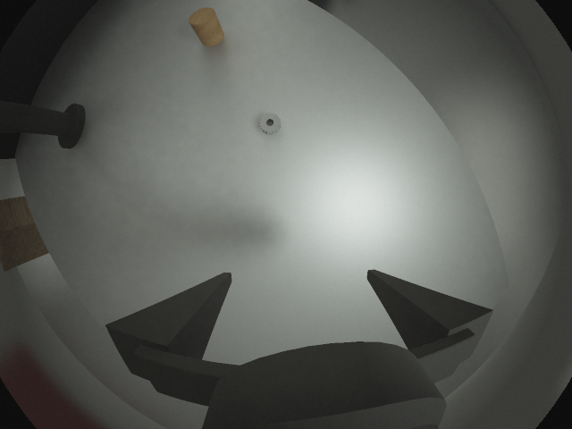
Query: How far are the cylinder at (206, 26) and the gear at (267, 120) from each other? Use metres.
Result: 0.159 m.
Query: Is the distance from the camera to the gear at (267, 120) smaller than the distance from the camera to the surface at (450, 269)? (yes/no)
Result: Yes.
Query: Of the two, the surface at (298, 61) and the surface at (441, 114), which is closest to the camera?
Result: The surface at (298, 61).
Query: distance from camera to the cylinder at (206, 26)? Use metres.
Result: 0.166 m.
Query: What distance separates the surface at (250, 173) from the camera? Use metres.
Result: 0.243 m.
